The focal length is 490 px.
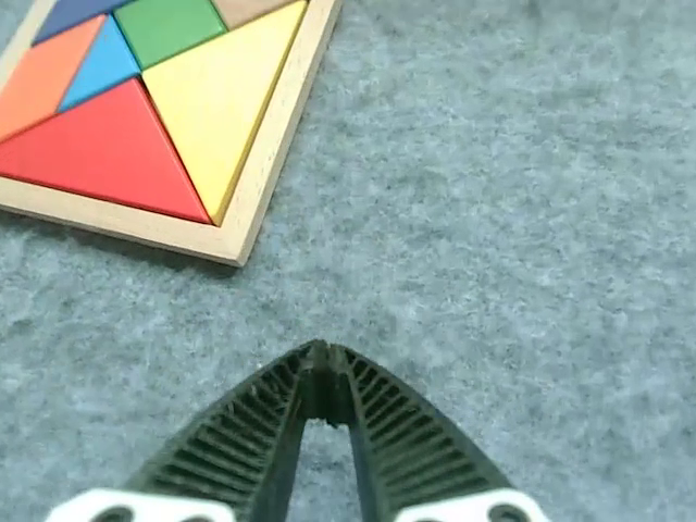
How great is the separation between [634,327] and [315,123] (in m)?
0.126

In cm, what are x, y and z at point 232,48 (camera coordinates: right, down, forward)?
(-4.8, -7.9, 18.3)

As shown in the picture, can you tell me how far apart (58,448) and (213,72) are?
0.135 meters

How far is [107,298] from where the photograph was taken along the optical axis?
164 millimetres

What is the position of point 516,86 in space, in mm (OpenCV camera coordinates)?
(57, -64, 180)

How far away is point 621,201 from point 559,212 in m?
0.021

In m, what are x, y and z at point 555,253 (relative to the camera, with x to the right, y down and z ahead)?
(0.063, -0.003, 0.158)

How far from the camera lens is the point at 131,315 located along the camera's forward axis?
0.528 feet

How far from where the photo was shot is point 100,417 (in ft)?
0.495

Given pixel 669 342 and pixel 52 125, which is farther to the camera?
pixel 52 125

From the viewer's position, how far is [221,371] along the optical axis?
15.3 centimetres

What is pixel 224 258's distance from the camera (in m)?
0.158

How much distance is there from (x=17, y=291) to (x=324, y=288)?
104mm

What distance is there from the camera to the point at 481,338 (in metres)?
0.151

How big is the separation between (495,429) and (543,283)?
0.156ft

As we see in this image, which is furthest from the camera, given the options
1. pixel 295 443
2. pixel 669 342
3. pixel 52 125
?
pixel 52 125

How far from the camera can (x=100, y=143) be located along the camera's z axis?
0.569 feet

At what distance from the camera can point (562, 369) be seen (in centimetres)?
14.7

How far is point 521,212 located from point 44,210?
16.2 centimetres

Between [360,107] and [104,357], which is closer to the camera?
[104,357]

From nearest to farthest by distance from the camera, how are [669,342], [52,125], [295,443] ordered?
[295,443]
[669,342]
[52,125]

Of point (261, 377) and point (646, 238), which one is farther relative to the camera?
point (646, 238)

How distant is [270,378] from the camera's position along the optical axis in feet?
0.361
